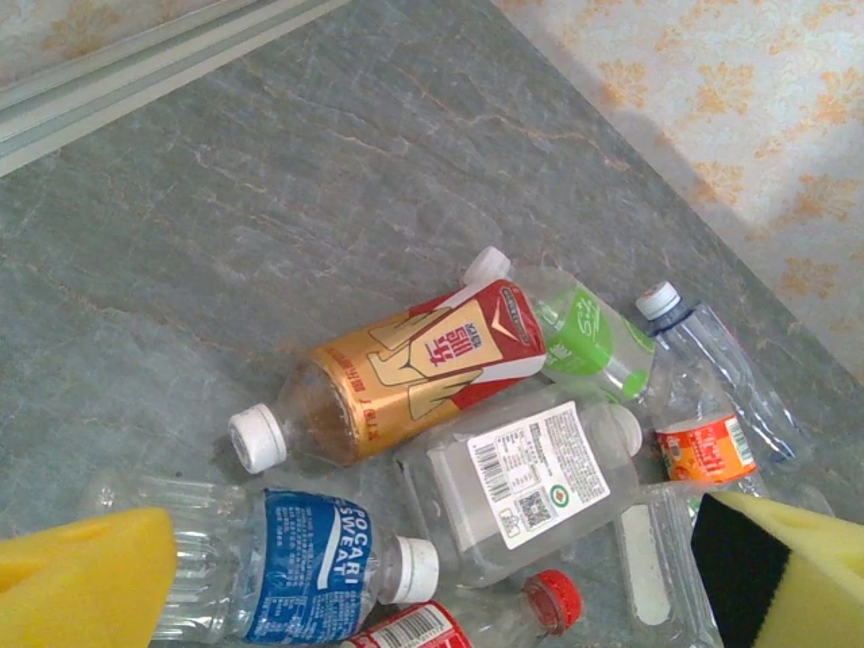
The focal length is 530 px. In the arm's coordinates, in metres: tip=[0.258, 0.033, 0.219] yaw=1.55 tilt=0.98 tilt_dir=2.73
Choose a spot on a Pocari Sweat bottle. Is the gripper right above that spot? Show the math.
Pocari Sweat bottle: pixel (305, 567)
Where the gripper would land: (254, 545)
Offset right in the picture ~ 0.021 m
Offset up in the picture ~ -0.009 m
Picture right, in the arm's axes = (cos(yaw), sin(yaw)) = (cos(1.55), sin(1.55)) = (0.021, 1.000)
Picture up, in the arm's axes = (-sin(yaw), cos(yaw)) = (-1.000, 0.021)
Move = offset right * picture right + offset up * picture up = 0.021 * (0.021, 1.000) + (-0.009) * (-1.000, 0.021) = (0.009, 0.021) m
Target = tip + move = (0.258, 0.033) + (0.009, 0.021) = (0.267, 0.054) m
Distance to move = sqrt(0.009**2 + 0.021**2) = 0.023 m
Lined up (within 0.02 m)? 0.023 >= 0.02, so no
